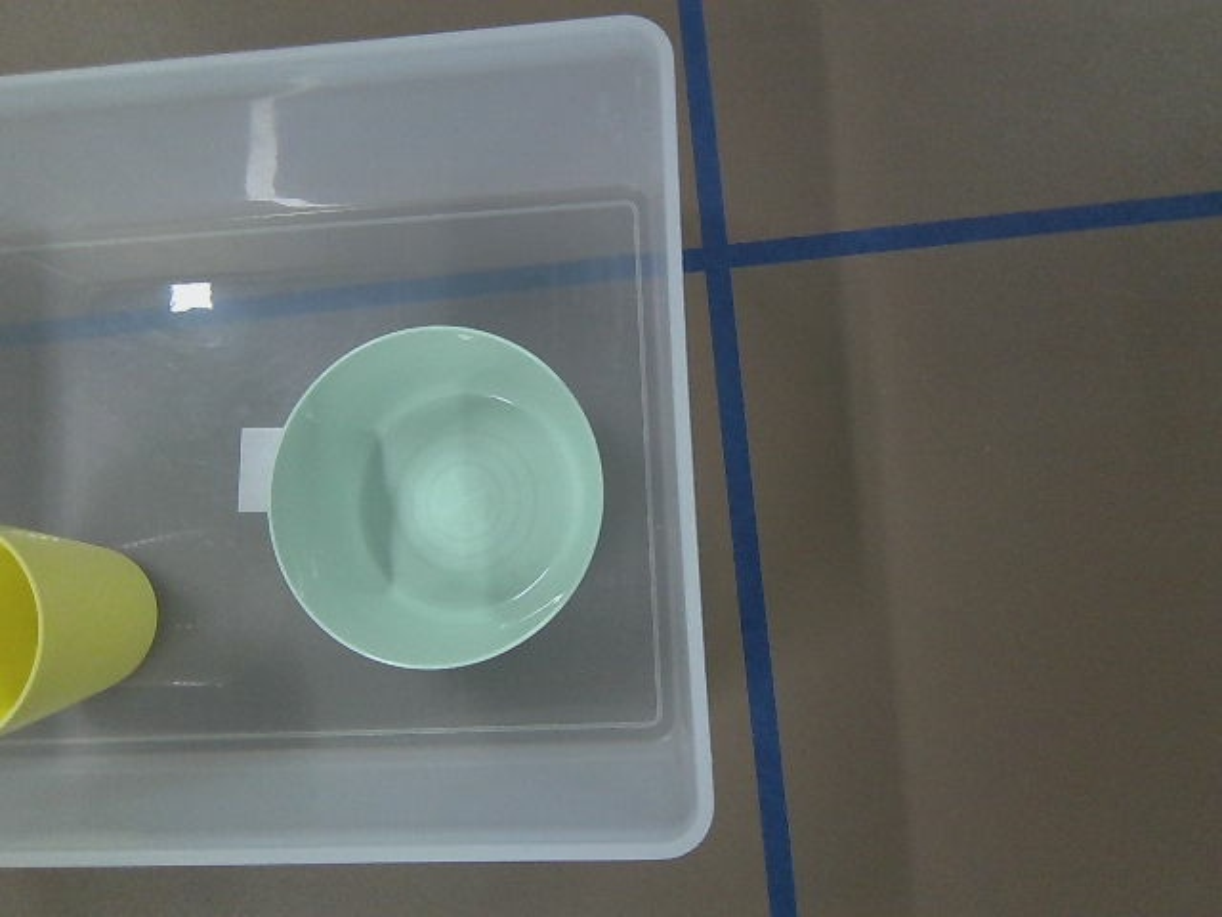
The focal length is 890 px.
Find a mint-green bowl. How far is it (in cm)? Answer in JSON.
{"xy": [434, 514], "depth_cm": 35.2}
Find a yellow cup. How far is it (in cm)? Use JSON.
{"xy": [79, 606], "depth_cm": 29.7}
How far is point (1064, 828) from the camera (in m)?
0.322
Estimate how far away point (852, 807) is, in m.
0.329
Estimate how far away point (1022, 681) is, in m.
0.328
